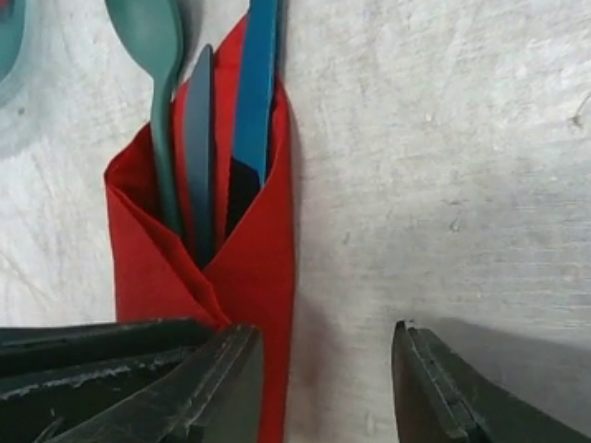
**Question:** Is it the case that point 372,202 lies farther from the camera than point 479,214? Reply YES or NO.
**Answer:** YES.

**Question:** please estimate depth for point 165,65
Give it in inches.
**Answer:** 8.9 inches.

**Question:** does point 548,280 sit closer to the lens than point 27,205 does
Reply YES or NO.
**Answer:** YES.

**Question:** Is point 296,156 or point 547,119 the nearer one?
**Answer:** Point 547,119.

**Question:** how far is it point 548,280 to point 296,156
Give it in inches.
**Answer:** 3.3 inches.

